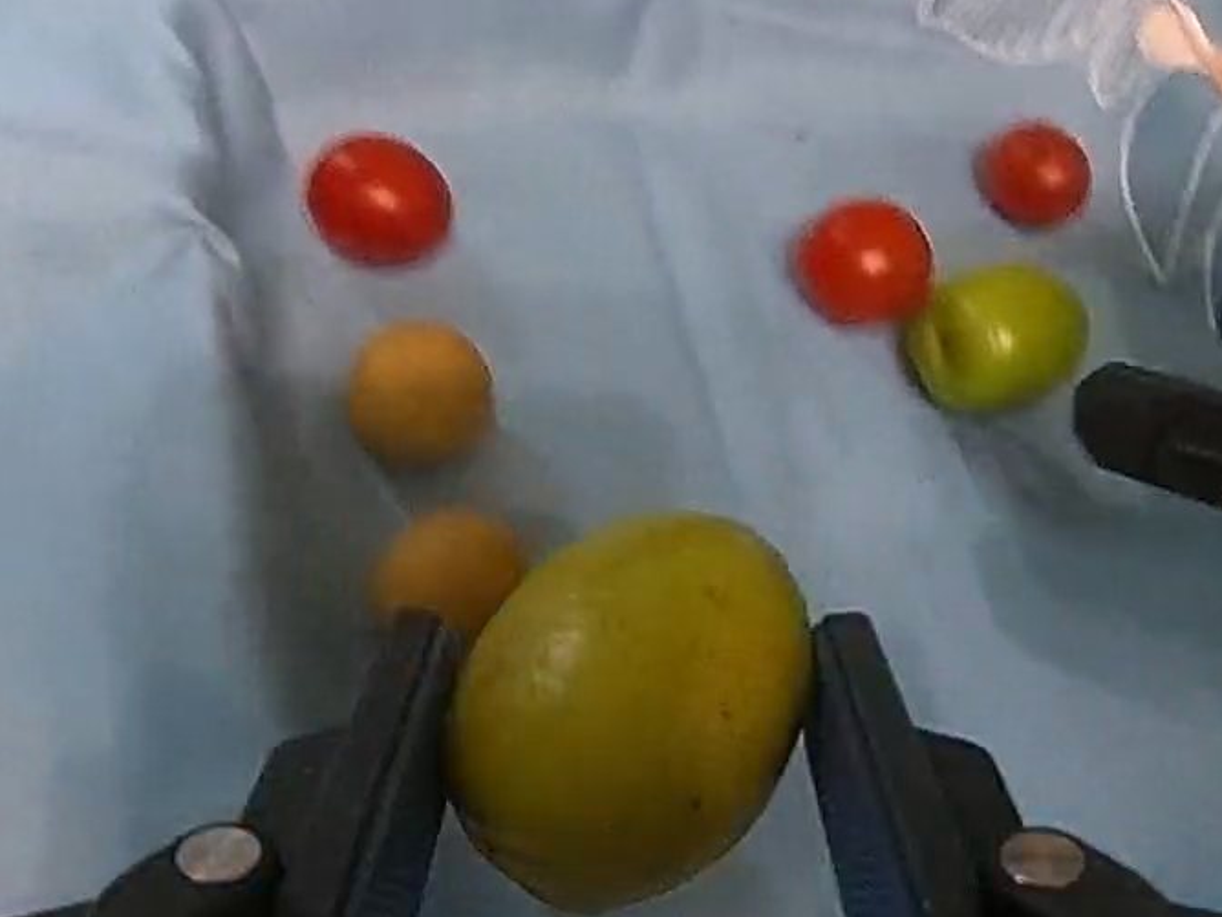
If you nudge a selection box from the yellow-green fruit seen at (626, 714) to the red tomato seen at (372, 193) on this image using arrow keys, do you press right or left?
Left.
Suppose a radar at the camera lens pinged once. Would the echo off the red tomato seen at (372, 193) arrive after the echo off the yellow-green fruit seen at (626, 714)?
Yes.
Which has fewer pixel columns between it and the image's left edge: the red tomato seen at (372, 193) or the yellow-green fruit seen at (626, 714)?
The red tomato.
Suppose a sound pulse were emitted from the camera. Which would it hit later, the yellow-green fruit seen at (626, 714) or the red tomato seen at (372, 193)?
The red tomato.
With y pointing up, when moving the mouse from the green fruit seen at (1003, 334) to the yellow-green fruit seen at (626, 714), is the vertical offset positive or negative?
Negative.
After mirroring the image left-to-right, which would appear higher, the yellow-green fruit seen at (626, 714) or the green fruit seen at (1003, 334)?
The green fruit.
